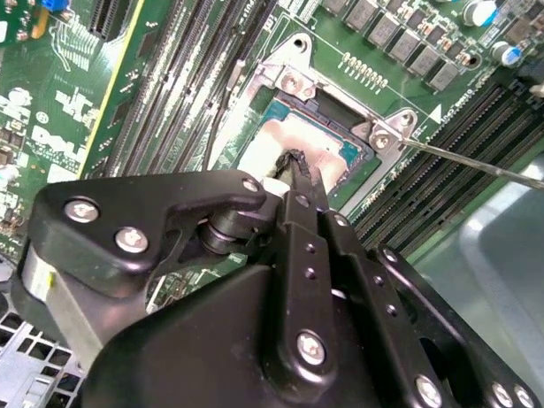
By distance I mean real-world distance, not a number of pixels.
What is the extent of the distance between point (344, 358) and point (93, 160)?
12.3cm

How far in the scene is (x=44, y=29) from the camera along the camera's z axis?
0.456 ft

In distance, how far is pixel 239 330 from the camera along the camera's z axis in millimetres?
70

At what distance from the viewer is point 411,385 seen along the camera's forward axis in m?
0.07

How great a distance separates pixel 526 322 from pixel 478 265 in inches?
1.35

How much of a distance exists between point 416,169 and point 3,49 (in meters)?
0.17

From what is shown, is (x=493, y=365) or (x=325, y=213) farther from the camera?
(x=325, y=213)

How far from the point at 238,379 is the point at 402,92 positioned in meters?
0.13

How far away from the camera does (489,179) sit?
16.6 centimetres

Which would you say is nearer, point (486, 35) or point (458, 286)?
point (486, 35)

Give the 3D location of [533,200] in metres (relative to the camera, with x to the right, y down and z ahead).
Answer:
(0.121, -0.002, 0.160)

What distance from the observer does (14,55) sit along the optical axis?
0.476 ft

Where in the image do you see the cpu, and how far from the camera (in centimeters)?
(274, 139), 15.6 centimeters

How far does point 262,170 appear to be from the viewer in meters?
0.16

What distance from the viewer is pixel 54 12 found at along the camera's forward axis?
0.445 feet

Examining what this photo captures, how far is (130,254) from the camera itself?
0.228ft

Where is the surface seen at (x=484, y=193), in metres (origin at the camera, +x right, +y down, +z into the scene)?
(0.106, -0.005, 0.173)

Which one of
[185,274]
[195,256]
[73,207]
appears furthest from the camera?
[185,274]
